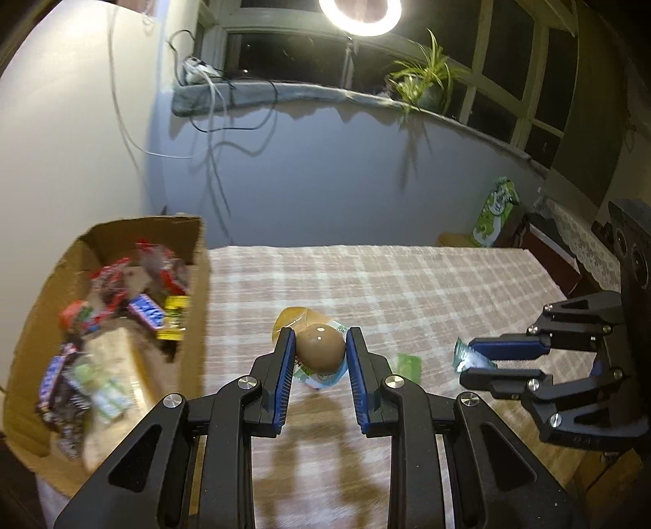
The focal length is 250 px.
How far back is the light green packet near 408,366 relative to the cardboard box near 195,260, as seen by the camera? Around 2.8cm deeper.
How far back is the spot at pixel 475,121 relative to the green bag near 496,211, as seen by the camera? Around 55.4cm deeper.
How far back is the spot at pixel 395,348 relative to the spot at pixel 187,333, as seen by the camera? Around 7.9cm deeper.
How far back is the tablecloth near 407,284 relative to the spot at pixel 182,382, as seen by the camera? Around 17.3cm deeper.
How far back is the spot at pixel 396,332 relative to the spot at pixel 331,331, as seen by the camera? Around 11.8cm deeper.
